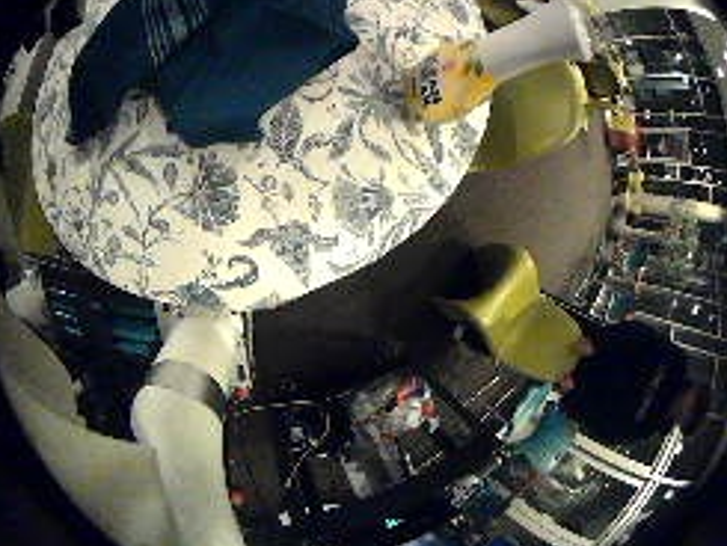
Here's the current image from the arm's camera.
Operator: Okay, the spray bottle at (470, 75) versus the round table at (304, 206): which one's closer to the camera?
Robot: That's the spray bottle.
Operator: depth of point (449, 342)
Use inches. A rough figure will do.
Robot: Around 65 in.
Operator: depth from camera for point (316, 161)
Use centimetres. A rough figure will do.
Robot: The depth is 25 cm.
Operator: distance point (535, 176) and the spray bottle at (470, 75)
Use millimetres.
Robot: Estimated: 2179 mm.
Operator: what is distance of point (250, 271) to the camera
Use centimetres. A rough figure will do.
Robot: It's about 26 cm away.
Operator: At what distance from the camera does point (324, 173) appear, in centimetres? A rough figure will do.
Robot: The depth is 26 cm.
